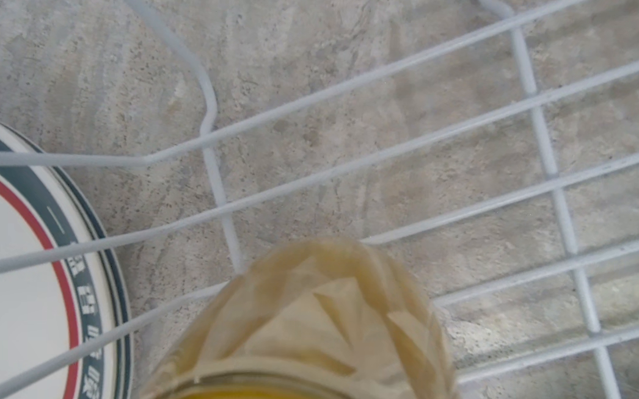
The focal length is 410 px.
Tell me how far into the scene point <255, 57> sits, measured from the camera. ~169 mm.
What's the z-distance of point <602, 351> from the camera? ~145 mm.
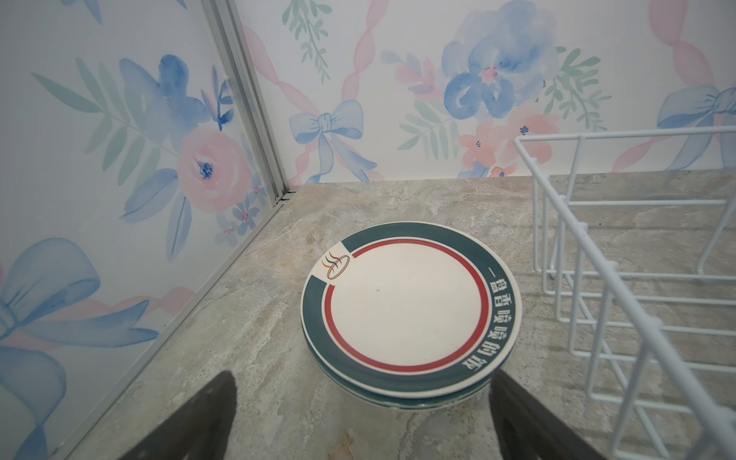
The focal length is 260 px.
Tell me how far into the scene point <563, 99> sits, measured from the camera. ~377 mm.
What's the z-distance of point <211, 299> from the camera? ~284 mm.
